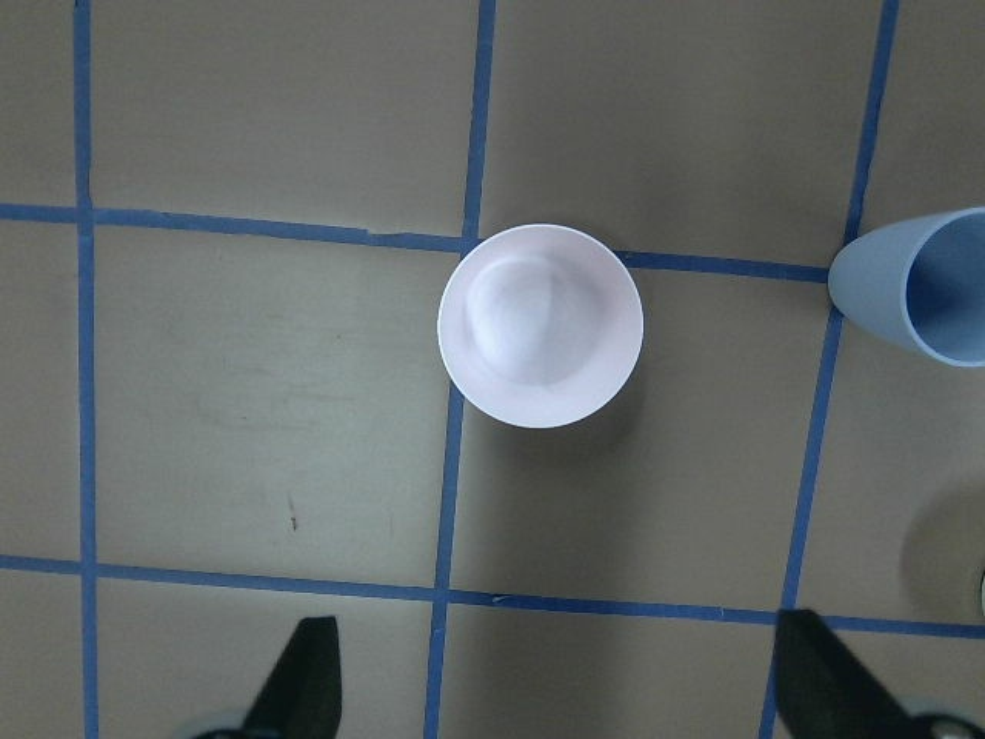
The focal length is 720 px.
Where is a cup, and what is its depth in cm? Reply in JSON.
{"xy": [925, 314], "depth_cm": 43.5}
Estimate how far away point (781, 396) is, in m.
0.469
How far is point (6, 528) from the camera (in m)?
0.486
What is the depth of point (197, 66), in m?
0.429
